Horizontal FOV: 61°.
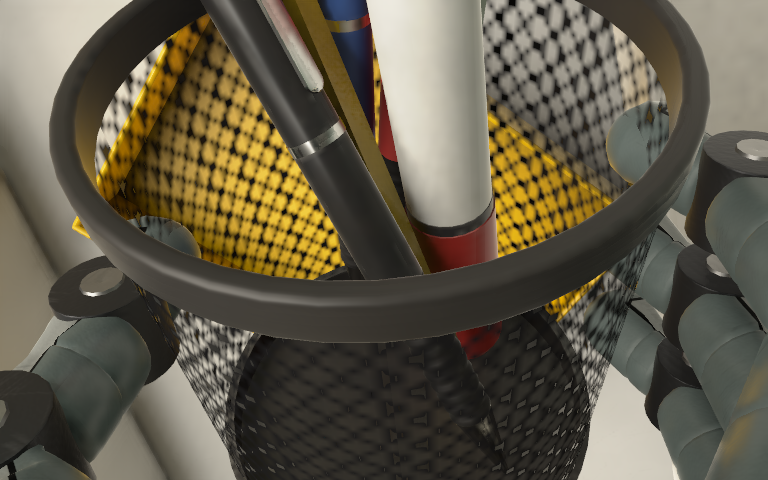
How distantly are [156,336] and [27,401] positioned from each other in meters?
0.03

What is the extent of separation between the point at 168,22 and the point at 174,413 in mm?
338

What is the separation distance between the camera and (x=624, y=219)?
0.06 metres

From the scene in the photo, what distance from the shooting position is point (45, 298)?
347 millimetres

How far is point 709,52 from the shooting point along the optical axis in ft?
0.52

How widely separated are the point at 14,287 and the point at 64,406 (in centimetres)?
28.0

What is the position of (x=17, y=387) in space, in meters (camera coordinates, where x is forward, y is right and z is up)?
(0.085, -0.047, -0.019)

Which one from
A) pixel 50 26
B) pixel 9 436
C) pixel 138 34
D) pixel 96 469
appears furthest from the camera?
pixel 96 469

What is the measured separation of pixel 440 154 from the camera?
0.362 feet

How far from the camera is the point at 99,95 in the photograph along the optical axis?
0.09m

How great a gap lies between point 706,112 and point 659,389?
0.06 meters

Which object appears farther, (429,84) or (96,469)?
(96,469)

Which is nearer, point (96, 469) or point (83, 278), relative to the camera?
point (83, 278)

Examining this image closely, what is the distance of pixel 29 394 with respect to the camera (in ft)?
0.27

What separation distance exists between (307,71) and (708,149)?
59 mm

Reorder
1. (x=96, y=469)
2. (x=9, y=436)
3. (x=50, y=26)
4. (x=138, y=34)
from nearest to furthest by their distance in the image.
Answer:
(x=9, y=436) < (x=138, y=34) < (x=50, y=26) < (x=96, y=469)

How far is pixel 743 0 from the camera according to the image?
0.504ft

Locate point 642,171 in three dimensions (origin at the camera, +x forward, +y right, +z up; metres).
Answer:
(0.100, 0.039, 0.010)

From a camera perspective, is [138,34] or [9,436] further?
[138,34]

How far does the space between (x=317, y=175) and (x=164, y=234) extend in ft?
0.10

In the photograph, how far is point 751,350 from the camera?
0.279 feet

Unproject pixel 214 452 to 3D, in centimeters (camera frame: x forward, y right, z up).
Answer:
(40.9, -10.5, -13.2)

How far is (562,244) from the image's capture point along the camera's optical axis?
60 millimetres
